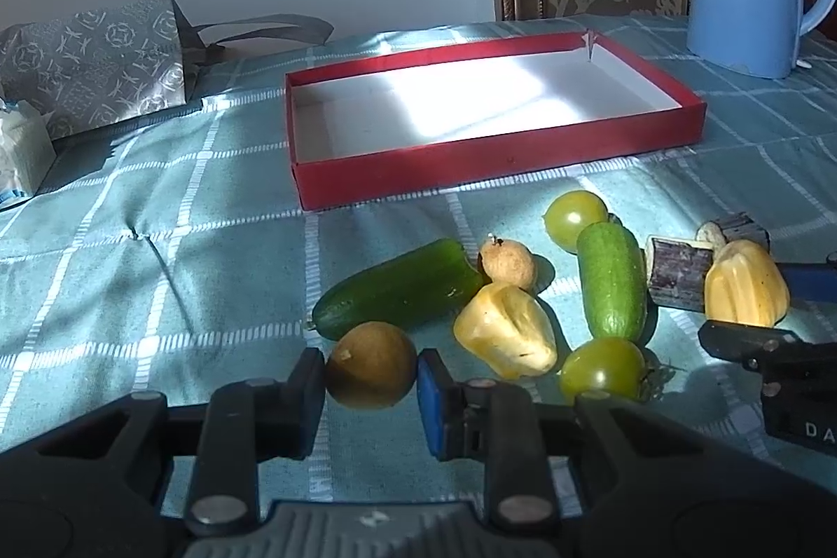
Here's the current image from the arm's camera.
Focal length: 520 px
To protect a centred gripper from the green checked cloth near (165, 260), on which side should a bumper pad go, right or left? -> left
Turning the photo upside down by flipping it top to bottom, on which side would the green checked cloth near (165, 260) appear, left or right? -> left
Using a depth slice that isolates whichever of the round fruit near (372, 364) and the cucumber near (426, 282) is nearer, would the slice contain the cucumber? -> no
